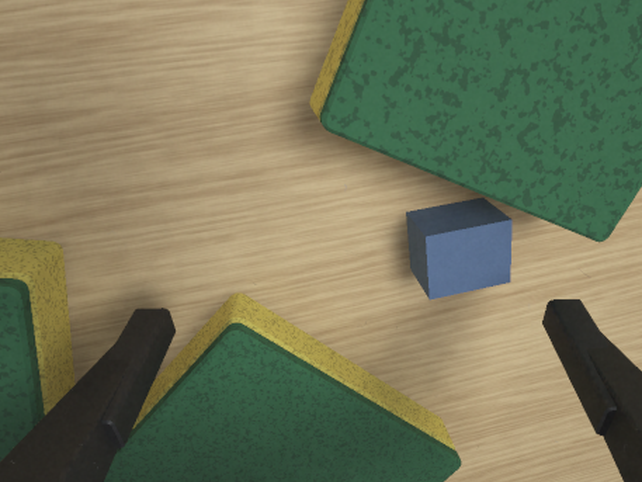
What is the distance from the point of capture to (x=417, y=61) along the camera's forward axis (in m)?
0.106

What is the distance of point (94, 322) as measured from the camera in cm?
16.2

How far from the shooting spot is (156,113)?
13.7cm

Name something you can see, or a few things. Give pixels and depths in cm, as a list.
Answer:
- sponge (281, 439): 16.0 cm
- block (460, 248): 14.1 cm

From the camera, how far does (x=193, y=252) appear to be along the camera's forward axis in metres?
0.155

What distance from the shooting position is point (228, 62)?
133mm

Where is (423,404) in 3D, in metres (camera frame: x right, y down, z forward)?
(0.045, 0.071, 0.196)

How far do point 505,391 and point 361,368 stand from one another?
2.80 inches

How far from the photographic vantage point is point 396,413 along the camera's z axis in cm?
17.2

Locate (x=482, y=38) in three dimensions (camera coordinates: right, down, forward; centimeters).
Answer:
(3.8, -4.8, 10.6)

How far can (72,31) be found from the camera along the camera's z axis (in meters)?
0.126

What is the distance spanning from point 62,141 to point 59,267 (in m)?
0.037

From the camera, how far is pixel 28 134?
0.136m
